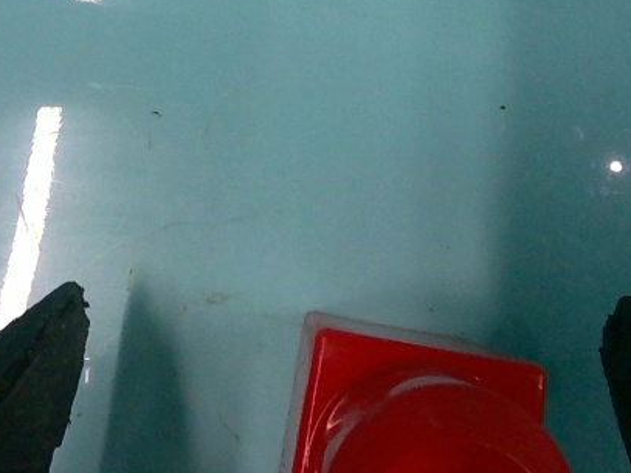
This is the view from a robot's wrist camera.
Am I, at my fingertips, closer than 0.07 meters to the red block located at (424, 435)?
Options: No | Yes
Yes
